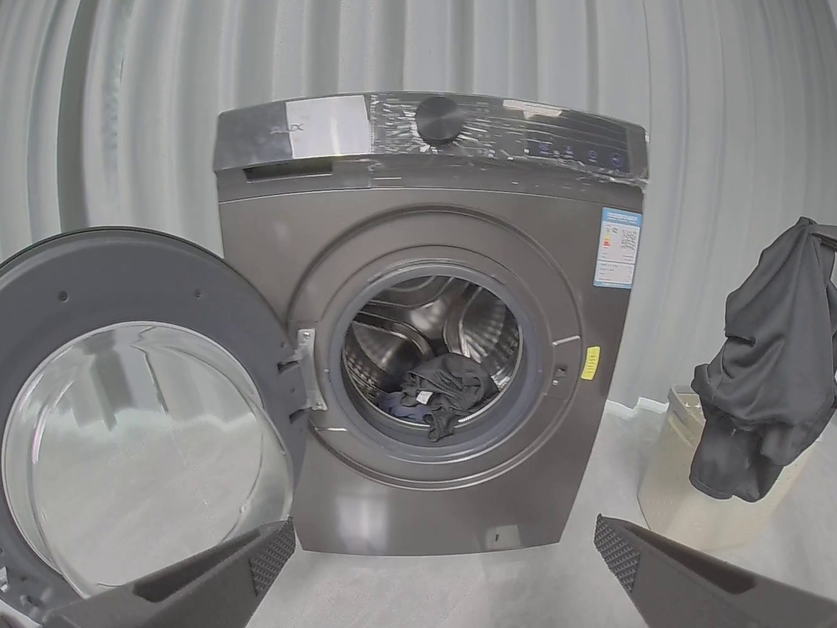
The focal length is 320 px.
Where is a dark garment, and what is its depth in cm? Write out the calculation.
Location: (457, 383)
Opposite edges: (424, 363), (465, 413)
Size in pixels = √((465 − 424)² + (413 − 363)²) = 65 px
Real size ≈ 13.0 cm
Depth = focal length × real size ÷ size in pixels = 320 × 13.0 ÷ 65 = 64.0 cm
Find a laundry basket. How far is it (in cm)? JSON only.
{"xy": [675, 509], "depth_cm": 60.9}
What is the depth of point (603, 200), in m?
0.379
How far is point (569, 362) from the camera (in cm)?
48.3
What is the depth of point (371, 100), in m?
0.321
